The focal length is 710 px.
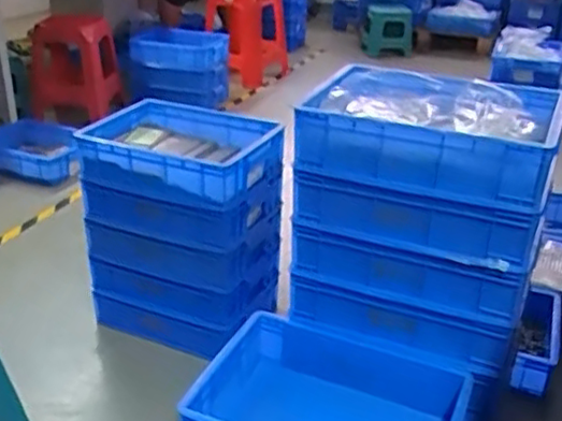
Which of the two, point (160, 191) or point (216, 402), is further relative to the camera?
point (160, 191)

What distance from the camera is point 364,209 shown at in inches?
46.06

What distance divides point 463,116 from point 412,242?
228 millimetres

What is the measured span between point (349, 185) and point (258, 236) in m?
0.53

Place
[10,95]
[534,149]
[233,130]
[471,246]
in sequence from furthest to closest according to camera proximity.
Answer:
[10,95] → [233,130] → [471,246] → [534,149]

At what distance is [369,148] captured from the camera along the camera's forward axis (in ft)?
3.73

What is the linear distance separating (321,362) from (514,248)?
16.41 inches

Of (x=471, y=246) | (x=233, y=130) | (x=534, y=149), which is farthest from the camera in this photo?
(x=233, y=130)

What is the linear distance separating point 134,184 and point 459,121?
0.73m

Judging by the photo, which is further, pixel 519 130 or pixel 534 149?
pixel 519 130

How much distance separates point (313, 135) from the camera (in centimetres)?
117.3

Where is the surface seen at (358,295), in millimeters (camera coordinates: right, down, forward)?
(136, 150, 1249)

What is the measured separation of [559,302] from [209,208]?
2.894 ft

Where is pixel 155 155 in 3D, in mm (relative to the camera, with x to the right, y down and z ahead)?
(-266, -117, 1493)

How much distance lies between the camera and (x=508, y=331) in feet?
3.76

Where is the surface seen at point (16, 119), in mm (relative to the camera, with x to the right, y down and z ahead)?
(-1018, -350, 2701)

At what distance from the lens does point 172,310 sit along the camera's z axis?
1.67m

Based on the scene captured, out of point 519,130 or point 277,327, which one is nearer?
point 519,130

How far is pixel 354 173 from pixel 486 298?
290 millimetres

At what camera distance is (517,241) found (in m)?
1.09

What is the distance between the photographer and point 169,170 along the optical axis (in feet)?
4.90

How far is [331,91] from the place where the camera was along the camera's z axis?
1.26 m

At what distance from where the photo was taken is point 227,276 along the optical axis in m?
1.62
